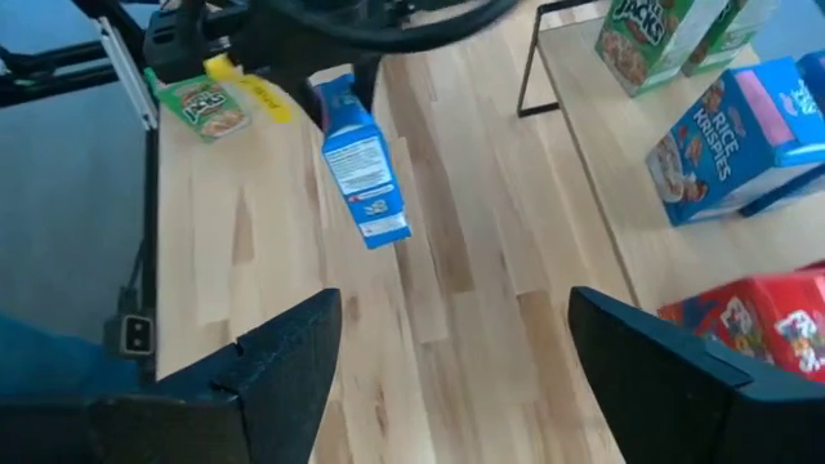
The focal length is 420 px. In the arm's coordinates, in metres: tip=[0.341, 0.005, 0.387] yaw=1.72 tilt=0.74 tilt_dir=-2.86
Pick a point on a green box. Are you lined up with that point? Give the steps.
Green box: pixel (731, 30)
Spot straight below the gripper: (470, 377)
Gap right in the picture: about 0.231 m
Gap up in the picture: about 0.268 m
Picture right, in the arm's axes = (cos(yaw), sin(yaw)) = (cos(1.72), sin(1.72)) = (-0.149, 0.989)
Picture up, in the arm's axes = (-sin(yaw), cos(yaw)) = (-0.989, -0.149)
Move = gap right * picture right + gap up * picture up = 0.231 * (-0.149, 0.989) + 0.268 * (-0.989, -0.149) = (-0.299, 0.189) m
Goal = tip + move = (0.341, 0.005) + (-0.299, 0.189) = (0.042, 0.194) m
Distance to move = sqrt((-0.299)^2 + 0.189^2) = 0.354 m
Lined up (within 0.02 m)? 0.354 >= 0.02, so no
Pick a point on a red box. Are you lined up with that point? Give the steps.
Red box: pixel (761, 313)
Spot straight below the gripper: (470, 377)
Gap right in the picture: about 0.161 m
Gap up in the picture: about 0.020 m
Picture right, in the arm's axes = (cos(yaw), sin(yaw)) = (cos(1.72), sin(1.72)) = (-0.149, 0.989)
Picture up, in the arm's axes = (-sin(yaw), cos(yaw)) = (-0.989, -0.149)
Move = gap right * picture right + gap up * picture up = 0.161 * (-0.149, 0.989) + 0.020 * (-0.989, -0.149) = (-0.044, 0.156) m
Goal = tip + move = (0.341, 0.005) + (-0.044, 0.156) = (0.297, 0.161) m
Distance to move = sqrt((-0.044)^2 + 0.156^2) = 0.162 m
Lined up (within 0.02 m)? 0.162 >= 0.02, so no
